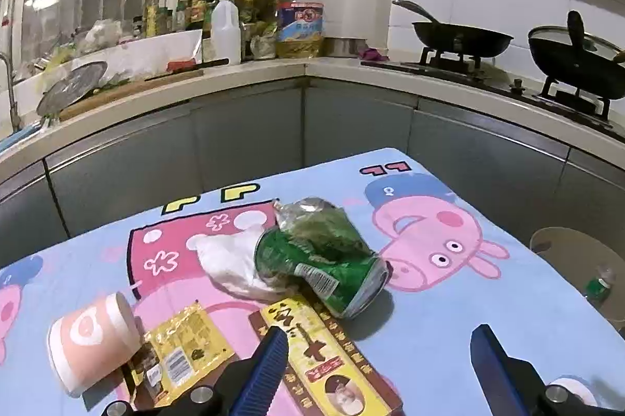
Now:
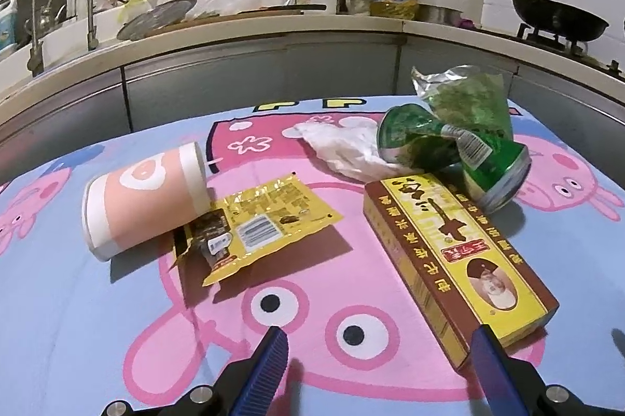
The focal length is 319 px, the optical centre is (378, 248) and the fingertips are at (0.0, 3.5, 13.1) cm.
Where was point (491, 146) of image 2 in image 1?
[338, 278]
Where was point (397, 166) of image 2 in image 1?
[273, 289]
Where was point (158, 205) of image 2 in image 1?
[103, 355]
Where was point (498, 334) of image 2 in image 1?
out of view
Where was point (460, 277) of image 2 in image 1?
[319, 394]
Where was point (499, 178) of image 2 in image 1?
[354, 294]
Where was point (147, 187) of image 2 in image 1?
[91, 342]
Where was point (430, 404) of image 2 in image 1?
out of view
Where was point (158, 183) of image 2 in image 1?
[99, 339]
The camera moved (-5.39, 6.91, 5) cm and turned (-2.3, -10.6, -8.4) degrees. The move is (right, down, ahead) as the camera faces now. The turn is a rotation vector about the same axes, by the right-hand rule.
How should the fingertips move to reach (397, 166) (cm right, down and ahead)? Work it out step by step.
In image 1: (273, 289)
Lens distortion: small
With the camera's turn undone = (273, 289) rotated by (2.3, 10.6, 8.4) degrees = (332, 264)
Parallax in y = 264 - 166 = 98 px
Pixels from centre = 264 - 248 = 16 px
Depth = (focal length * move down - pixels from centre * move ahead) / parallax = (319 * 6.91 - 16 * 5) / 98 = (2204.29 - 80) / 98 = 2124.29 / 98 = 21.7 cm
Right of the camera = (x - centre x) * depth / focal length = (397 - 378) * 21.7 / 319 = 1.3 cm
Down from the camera = (y - centre y) * depth / focal length = (166 - 248) * 21.7 / 319 = -5.6 cm
Offset = (right, down, depth) - fingertips = (1.3, -5.6, 21.7) - (0.0, 3.5, 13.1) = (1.3, -9.1, 8.6) cm
Is that point where the fingertips would close? no
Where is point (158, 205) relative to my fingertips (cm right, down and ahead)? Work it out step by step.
In image 1: (103, 355)
Lens distortion: too large to triangulate
Estimated depth ≈ 15.2 cm
Right of the camera ≈ -12.8 cm
Down from the camera ≈ -2.5 cm
Offset = (right, down, depth) - fingertips = (-12.8, -2.5, 15.2) - (0.0, 3.5, 13.1) = (-12.8, -6.0, 2.1) cm
Is that point where the fingertips would close? no
